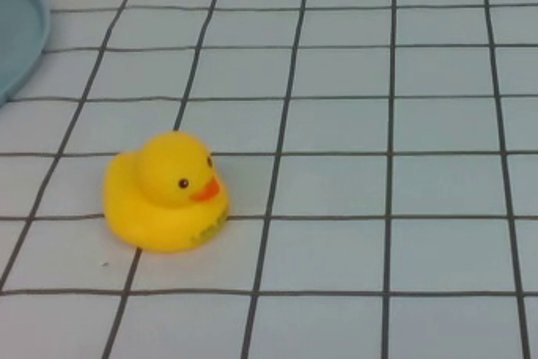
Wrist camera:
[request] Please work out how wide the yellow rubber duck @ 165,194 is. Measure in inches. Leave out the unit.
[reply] 1.5
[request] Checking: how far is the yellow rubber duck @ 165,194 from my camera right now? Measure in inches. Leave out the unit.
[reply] 11.6
